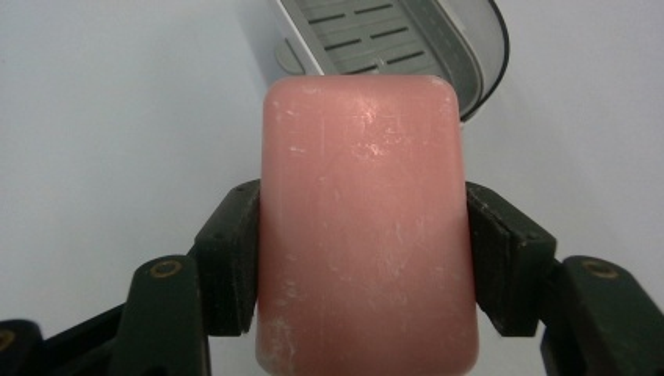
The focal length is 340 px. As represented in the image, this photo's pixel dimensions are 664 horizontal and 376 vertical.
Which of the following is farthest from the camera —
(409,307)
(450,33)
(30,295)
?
(450,33)

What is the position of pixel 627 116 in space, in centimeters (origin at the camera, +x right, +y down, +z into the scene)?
(17.6, -4.2, 20.1)

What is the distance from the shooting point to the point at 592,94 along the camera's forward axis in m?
0.20

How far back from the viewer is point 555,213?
18.5cm

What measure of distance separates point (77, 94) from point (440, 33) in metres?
0.22

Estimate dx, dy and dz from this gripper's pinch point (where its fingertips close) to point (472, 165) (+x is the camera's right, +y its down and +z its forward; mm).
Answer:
(70, -19, 78)

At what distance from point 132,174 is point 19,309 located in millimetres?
83

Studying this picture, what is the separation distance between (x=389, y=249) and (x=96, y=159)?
0.18 metres

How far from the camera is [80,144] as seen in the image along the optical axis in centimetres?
18.8

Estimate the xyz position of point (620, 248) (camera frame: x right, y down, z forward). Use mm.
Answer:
(155, 33, 181)

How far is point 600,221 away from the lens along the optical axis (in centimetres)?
18.5

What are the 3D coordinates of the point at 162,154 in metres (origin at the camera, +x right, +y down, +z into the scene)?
(-0.094, -0.018, 0.188)

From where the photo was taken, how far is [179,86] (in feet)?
0.65

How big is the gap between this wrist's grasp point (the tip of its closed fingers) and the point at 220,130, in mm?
114

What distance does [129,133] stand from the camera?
0.19 meters

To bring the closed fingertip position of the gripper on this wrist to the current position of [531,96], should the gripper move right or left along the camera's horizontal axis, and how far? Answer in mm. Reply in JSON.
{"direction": "right", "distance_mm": 111}

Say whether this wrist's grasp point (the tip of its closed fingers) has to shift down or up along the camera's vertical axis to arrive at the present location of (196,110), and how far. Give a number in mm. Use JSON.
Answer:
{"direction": "up", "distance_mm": 51}

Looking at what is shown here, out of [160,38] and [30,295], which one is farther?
[160,38]

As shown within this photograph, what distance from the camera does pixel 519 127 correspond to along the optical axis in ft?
0.65

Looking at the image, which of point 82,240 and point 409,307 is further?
point 82,240

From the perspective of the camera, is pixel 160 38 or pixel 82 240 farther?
pixel 160 38

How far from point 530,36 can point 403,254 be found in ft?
0.67

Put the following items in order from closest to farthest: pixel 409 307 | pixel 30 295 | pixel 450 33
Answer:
pixel 409 307 < pixel 30 295 < pixel 450 33

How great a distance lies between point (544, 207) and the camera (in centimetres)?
18.6

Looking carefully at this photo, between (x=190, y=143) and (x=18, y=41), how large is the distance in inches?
5.01

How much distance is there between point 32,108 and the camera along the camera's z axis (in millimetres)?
193
